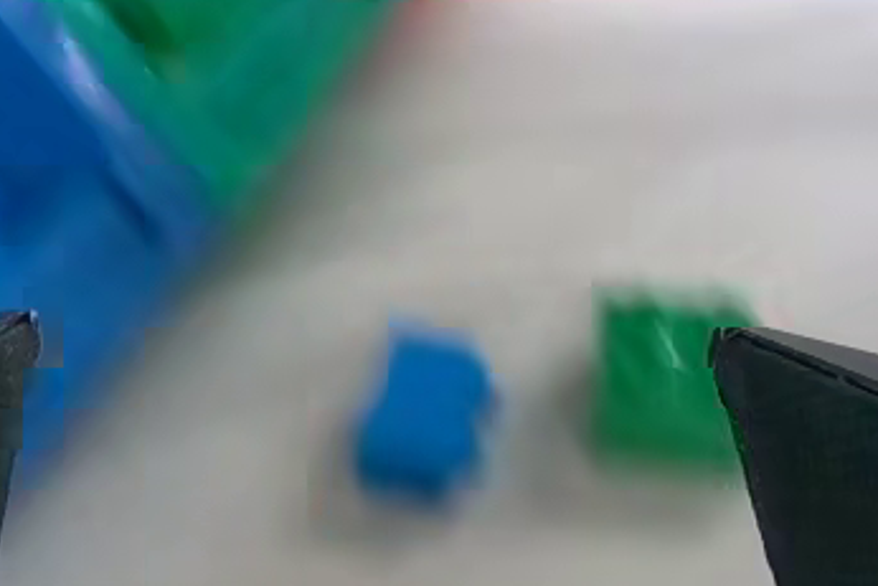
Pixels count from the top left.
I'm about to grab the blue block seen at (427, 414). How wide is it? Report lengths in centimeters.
Roughly 2.3 cm
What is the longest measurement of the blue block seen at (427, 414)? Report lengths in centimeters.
Roughly 3.7 cm
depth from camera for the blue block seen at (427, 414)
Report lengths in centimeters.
Roughly 19.9 cm
